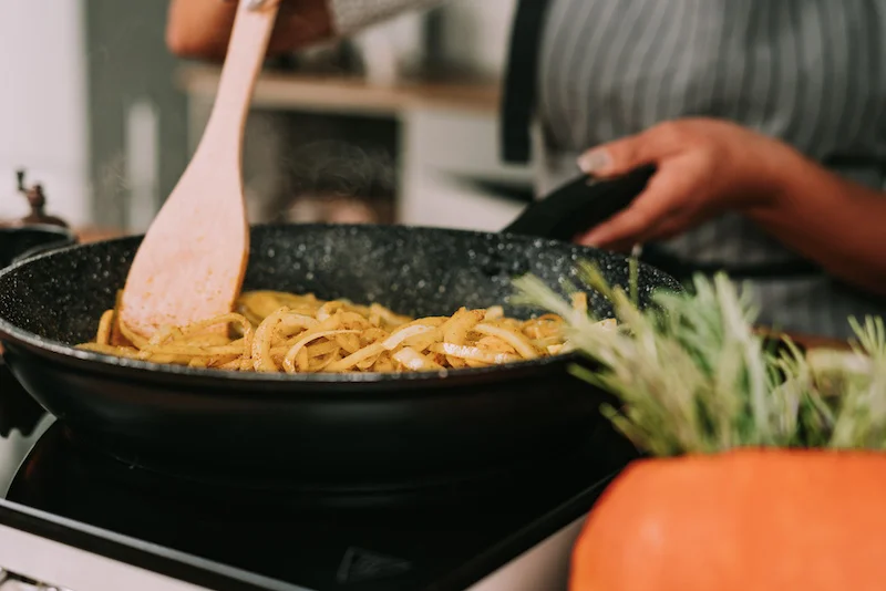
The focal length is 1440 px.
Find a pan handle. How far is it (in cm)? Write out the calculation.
Pixel: (579, 206)
Edges: (504, 232), (655, 170)
Apparent size = sqrt((655 - 504)^2 + (232 - 170)^2) = 163 px
Real size: about 9.0 cm
Depth = focal length * real size / apparent size = 1440 * 9.0 / 163 = 79.5 cm
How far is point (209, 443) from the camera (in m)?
0.587
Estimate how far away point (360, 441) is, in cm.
58.0
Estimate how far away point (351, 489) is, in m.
0.609
